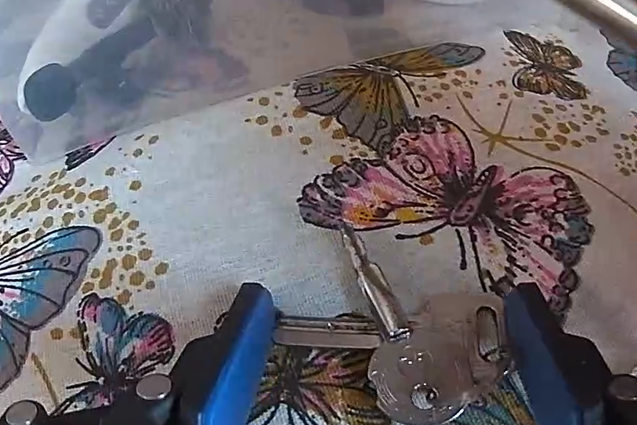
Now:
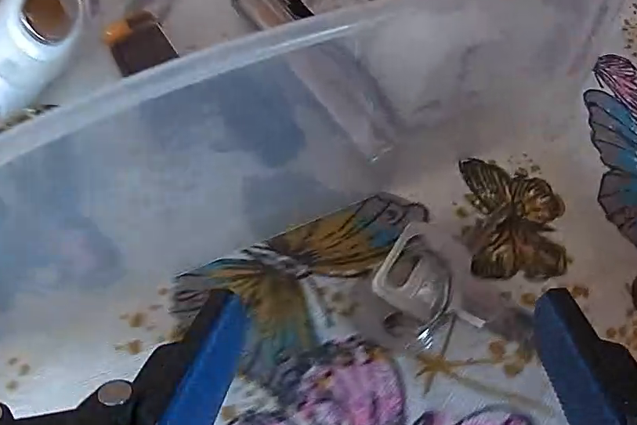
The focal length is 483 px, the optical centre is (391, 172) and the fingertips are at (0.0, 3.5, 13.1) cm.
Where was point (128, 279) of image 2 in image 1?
[251, 85]
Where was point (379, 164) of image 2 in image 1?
[444, 26]
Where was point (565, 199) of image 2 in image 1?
[582, 59]
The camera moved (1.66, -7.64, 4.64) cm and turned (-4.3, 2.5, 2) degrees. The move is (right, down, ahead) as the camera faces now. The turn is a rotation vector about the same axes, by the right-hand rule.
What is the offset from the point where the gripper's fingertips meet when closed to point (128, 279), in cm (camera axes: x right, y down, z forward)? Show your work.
Match in image 1: (251, 85)
Lens distortion: too large to triangulate
Depth ~ 11.5 cm
Right of the camera ~ -7.2 cm
Down from the camera ~ 2.9 cm
Offset = (right, down, depth) - fingertips = (-7.2, 2.9, 11.5) - (0.0, 3.5, 13.1) = (-7.2, -0.6, -1.6) cm
Is that point where the fingertips would close? no
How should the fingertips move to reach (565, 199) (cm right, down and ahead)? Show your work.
Match in image 1: (582, 59)
Lens distortion: noticeable, but triangulation still works here
Corrected for the turn = (582, 59) rotated by (4.3, -2.5, -2) degrees = (557, 16)
Shift in y = 16 - 199 = -183 px
Pixels from centre = 16 - 172 = -156 px
Depth = (focal length * move down - pixels from centre * move ahead) / shift = (483 * (-7.64) - (-156) * 4.64) / (-183) = (-3690.12 - (-723.84)) / (-183) = -2966.28 / (-183) = 16.2 cm
Right of the camera ~ 6.1 cm
Down from the camera ~ 1.0 cm
Offset = (right, down, depth) - fingertips = (6.1, 1.0, 16.2) - (0.0, 3.5, 13.1) = (6.1, -2.5, 3.1) cm
Is that point where the fingertips would close? no
